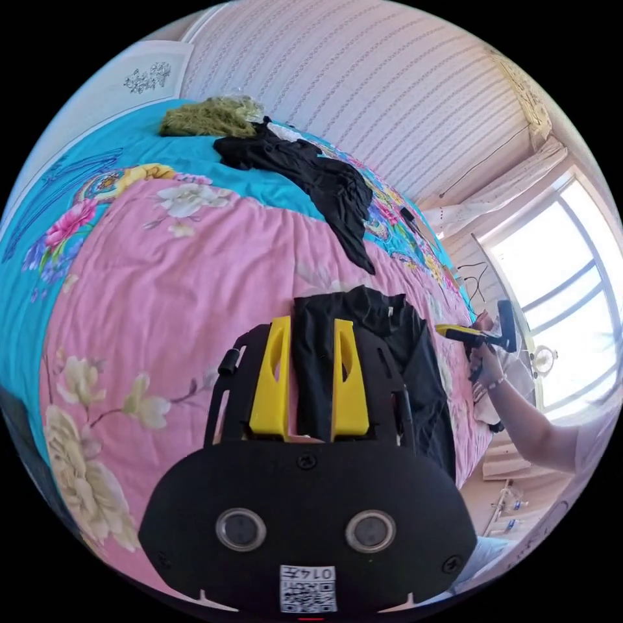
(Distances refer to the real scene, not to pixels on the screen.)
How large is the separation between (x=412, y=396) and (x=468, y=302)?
4.225ft

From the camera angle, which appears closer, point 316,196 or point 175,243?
point 175,243

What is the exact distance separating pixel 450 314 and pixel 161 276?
3.453 feet

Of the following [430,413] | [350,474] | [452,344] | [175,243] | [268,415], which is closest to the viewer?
[350,474]

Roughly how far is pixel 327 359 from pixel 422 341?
0.334 metres

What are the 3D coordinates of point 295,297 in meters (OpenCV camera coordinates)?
(-0.029, -0.034, 0.307)

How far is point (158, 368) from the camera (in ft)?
0.530

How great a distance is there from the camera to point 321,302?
319 millimetres

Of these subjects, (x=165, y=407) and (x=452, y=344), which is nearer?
(x=165, y=407)

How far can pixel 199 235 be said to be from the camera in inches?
9.88

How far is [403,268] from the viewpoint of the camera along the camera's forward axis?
0.633 m

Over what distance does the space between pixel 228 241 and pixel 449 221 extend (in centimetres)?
244.3

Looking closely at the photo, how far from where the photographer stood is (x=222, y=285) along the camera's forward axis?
0.798 feet

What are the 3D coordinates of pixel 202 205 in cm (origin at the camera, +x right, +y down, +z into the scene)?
(-21.3, -21.7, 27.5)

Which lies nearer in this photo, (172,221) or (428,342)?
(172,221)

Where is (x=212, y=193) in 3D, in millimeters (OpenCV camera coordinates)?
(-215, -266, 301)

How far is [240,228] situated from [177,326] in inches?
8.30

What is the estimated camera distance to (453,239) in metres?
1.800

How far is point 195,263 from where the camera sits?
23.0 centimetres

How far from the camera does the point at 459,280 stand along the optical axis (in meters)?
1.114

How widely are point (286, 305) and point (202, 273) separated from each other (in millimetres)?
139

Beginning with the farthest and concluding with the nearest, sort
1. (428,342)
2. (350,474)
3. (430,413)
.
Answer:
(428,342) > (430,413) > (350,474)

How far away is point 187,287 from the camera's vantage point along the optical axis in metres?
0.214
